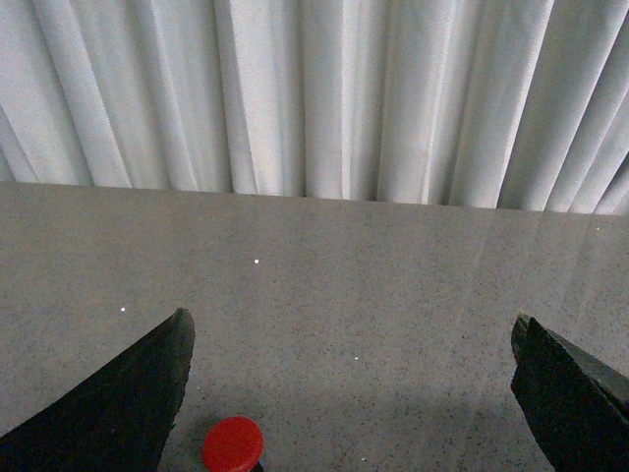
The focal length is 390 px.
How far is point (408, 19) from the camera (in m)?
0.53
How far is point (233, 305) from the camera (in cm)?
47.5
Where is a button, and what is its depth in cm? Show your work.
Position in the image: (233, 444)
Edges: (202, 443), (263, 443)
Apparent size = 263 - 202 = 61 px
Actual size ~ 3.9 cm
Depth = focal length * actual size / apparent size = 390 * 3.9 / 61 = 24.9 cm
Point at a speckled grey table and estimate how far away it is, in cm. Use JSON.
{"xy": [393, 275], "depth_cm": 52.6}
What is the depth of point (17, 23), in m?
0.59
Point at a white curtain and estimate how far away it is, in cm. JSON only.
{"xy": [324, 98], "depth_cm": 61.0}
